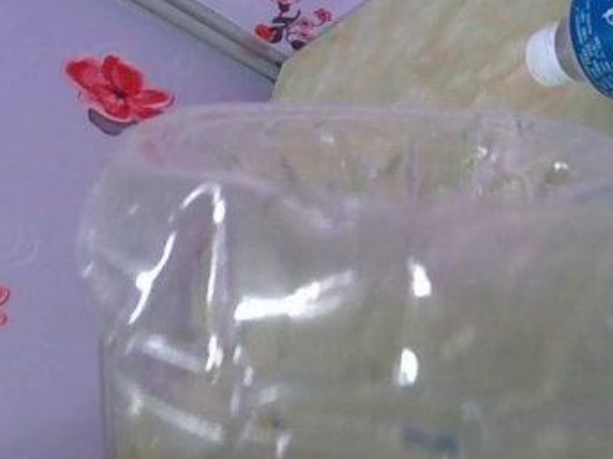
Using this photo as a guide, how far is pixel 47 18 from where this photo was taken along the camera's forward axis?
75.7cm

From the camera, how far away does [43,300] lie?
70.9 centimetres

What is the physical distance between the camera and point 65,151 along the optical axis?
743 mm

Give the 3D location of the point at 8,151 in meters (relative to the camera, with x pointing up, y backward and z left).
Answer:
(0.076, -0.716, 0.292)

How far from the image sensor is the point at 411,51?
0.551 meters

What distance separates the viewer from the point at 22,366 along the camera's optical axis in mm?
690

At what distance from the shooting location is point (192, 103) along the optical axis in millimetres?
821

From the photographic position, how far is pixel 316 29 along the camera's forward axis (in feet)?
2.591

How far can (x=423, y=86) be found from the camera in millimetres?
511

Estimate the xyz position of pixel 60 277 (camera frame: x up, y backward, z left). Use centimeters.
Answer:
(-4.8, -72.0, 24.4)

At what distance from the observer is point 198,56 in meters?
0.833
